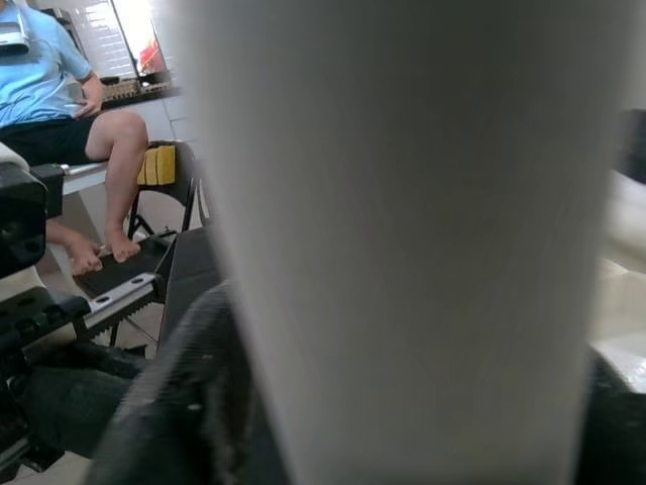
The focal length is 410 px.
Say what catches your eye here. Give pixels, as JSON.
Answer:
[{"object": "seated person", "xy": [71, 112]}]

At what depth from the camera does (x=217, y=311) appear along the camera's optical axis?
0.247ft

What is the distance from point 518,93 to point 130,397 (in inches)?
2.61

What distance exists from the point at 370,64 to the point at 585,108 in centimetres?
2.5

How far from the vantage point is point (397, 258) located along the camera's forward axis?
5.1 cm

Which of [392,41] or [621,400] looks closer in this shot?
[392,41]

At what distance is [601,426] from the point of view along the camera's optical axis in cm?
6.2

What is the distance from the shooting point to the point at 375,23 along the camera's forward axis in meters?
0.041

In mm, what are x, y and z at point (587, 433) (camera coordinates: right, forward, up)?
(42, 64, -30)

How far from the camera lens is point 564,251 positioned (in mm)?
53

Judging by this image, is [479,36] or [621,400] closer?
[479,36]

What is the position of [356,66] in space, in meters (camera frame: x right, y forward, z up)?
(0.004, 0.043, 0.019)

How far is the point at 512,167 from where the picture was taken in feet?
0.152

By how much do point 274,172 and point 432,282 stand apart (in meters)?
0.025

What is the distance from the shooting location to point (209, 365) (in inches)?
2.63

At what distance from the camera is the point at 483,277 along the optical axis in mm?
53

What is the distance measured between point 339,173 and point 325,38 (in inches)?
0.57
